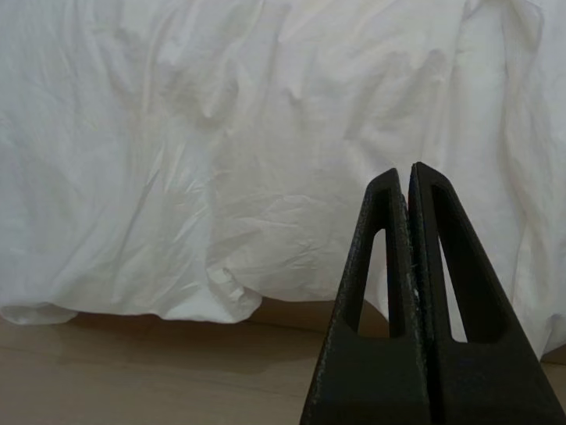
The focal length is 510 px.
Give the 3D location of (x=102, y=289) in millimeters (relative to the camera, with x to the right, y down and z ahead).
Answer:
(-214, 93, 655)

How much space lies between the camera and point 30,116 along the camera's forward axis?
65.3 centimetres

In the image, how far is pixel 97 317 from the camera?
1008 millimetres

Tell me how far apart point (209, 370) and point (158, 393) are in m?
0.088

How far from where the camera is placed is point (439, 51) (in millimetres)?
469

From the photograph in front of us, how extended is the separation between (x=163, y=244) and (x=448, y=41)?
0.391 metres

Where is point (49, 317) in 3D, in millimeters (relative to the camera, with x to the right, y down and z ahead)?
(-314, 143, 747)

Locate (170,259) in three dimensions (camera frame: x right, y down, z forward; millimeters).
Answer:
(-129, 55, 627)

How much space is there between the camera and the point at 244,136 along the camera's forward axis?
1.748ft

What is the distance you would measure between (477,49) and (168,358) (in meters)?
0.717

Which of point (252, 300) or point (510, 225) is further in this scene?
point (252, 300)

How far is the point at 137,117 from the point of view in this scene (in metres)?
0.599

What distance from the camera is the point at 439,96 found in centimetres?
47.5

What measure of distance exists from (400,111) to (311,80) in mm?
91

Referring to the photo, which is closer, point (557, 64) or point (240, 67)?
point (557, 64)

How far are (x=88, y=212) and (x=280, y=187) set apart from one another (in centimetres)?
25.2

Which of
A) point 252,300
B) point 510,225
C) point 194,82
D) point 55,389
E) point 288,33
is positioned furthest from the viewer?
point 55,389

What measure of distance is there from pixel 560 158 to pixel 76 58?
0.543 metres

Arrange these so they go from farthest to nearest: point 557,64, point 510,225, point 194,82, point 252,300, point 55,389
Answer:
point 55,389, point 252,300, point 194,82, point 510,225, point 557,64

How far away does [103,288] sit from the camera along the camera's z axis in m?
0.655

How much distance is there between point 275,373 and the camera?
2.795ft

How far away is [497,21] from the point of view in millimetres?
470

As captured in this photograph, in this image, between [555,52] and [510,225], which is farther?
[510,225]
